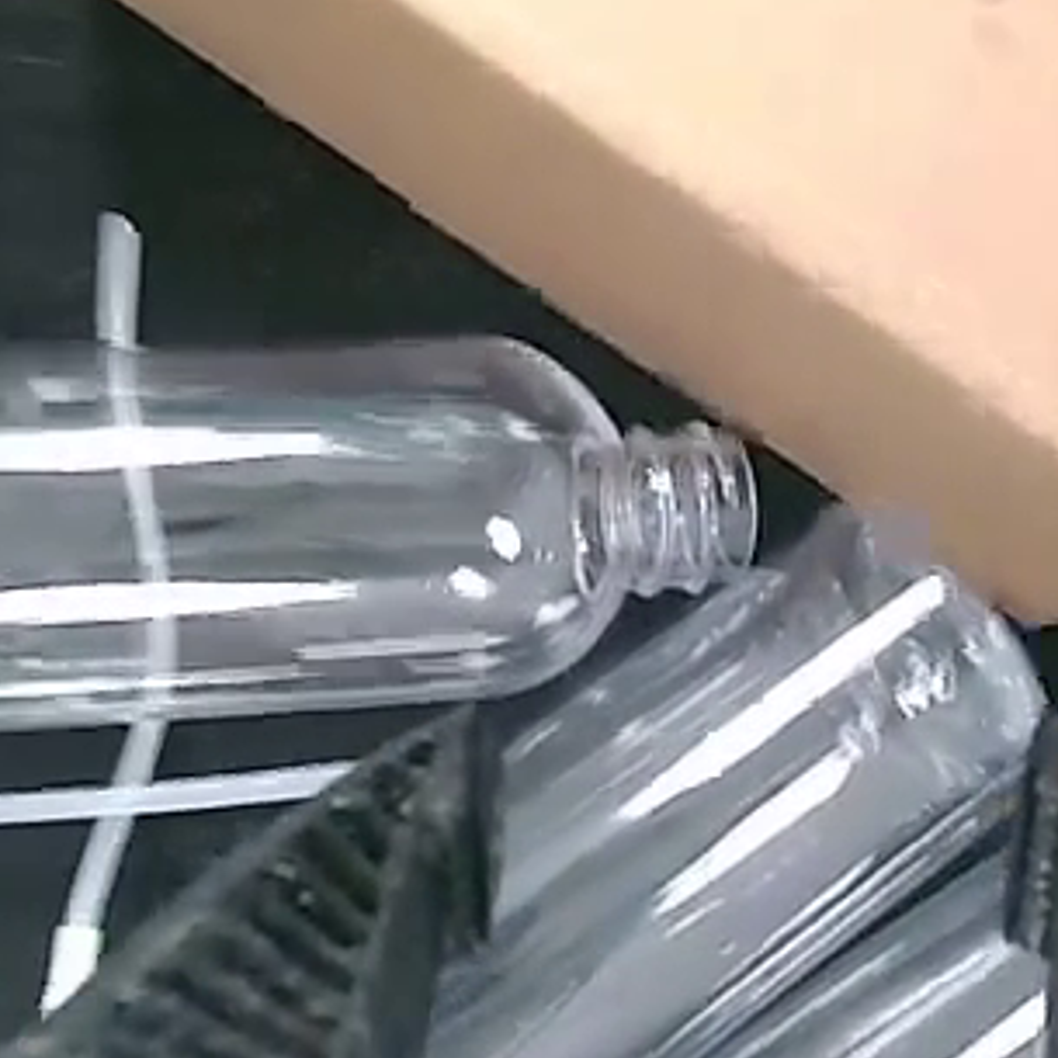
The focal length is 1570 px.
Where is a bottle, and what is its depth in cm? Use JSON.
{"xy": [78, 532], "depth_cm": 17.7}
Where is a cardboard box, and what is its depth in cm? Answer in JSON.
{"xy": [993, 105], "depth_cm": 22.7}
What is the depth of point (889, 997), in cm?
19.0
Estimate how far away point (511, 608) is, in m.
0.187
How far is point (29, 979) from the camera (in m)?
0.189
